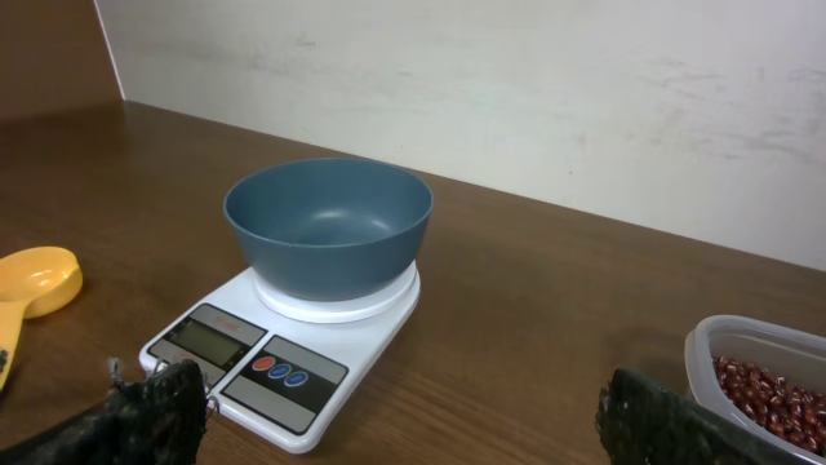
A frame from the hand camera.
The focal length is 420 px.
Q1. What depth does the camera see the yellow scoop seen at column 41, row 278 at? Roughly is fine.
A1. 36 cm.

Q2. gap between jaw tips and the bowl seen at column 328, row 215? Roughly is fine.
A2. 34 cm.

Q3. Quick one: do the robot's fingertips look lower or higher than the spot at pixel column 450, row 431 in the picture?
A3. Higher.

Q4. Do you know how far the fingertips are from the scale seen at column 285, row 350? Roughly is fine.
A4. 23 cm.

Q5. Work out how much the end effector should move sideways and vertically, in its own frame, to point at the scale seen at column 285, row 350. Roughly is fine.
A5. Left: 9 cm and down: 13 cm.

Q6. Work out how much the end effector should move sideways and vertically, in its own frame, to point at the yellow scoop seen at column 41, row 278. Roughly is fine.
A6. Left: 32 cm and down: 12 cm.

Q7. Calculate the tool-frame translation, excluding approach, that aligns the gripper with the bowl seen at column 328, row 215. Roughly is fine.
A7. Left: 8 cm and down: 9 cm.

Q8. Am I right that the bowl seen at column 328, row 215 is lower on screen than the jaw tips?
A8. No.

